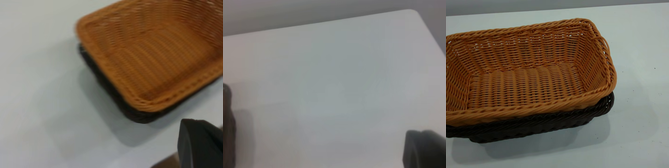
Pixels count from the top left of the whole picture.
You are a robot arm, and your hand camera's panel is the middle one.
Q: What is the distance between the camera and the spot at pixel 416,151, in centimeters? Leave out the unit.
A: 10.2
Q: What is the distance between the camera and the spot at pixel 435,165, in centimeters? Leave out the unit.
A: 8.8
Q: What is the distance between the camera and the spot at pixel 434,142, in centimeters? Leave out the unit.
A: 10.7
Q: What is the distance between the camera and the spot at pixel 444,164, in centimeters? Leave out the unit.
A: 8.9
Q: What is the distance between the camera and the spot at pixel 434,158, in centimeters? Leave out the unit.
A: 9.3
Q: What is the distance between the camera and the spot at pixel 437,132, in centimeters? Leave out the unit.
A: 37.4
